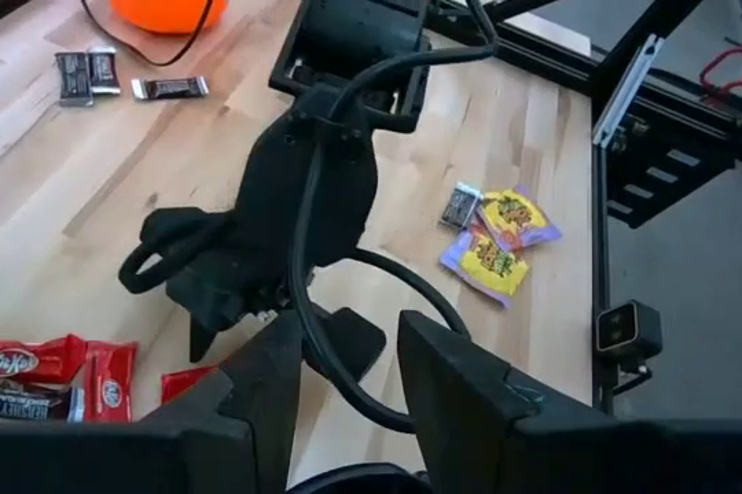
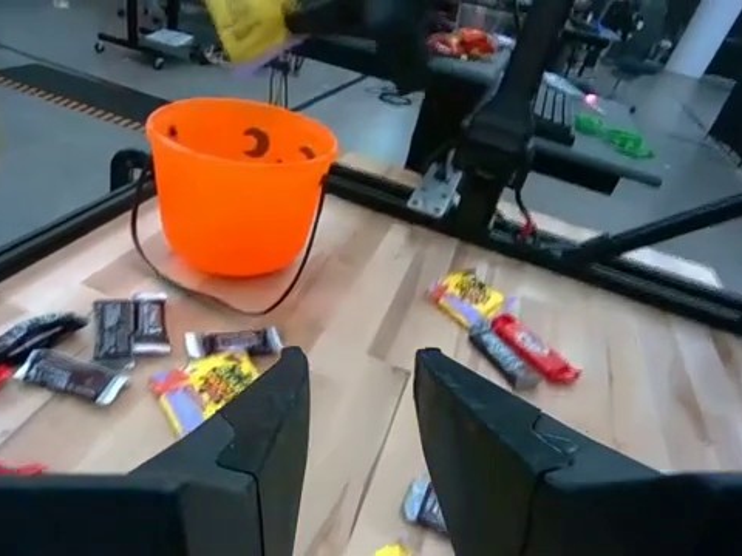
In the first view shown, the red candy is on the left.
